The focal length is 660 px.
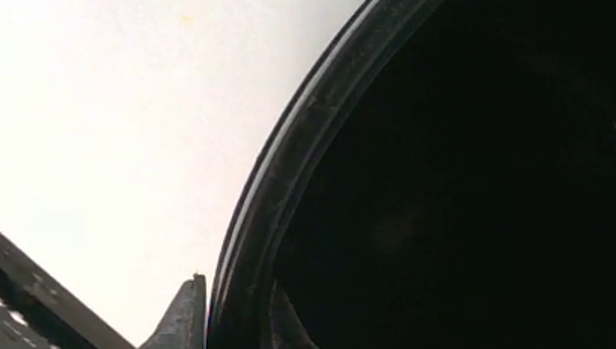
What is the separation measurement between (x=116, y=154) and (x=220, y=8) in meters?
0.101

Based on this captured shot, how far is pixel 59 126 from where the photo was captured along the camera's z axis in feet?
1.201

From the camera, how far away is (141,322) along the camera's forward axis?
0.386m

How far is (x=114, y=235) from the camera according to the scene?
1.237ft

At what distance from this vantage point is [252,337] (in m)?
0.115

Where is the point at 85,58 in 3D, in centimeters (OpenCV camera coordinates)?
(-12.5, -6.5, 36.1)

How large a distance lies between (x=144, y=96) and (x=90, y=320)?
0.145 m

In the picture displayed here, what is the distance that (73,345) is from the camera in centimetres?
39.0

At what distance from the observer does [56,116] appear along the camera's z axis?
365 mm

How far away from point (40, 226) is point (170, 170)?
0.283 ft

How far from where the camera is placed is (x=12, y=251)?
38.3 cm

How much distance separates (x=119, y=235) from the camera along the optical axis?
37.7 centimetres

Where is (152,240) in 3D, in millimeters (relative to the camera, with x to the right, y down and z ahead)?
(-92, 39, 379)

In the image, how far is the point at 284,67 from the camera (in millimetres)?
367

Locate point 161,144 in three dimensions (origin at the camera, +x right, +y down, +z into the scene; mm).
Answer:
(-84, -17, 370)
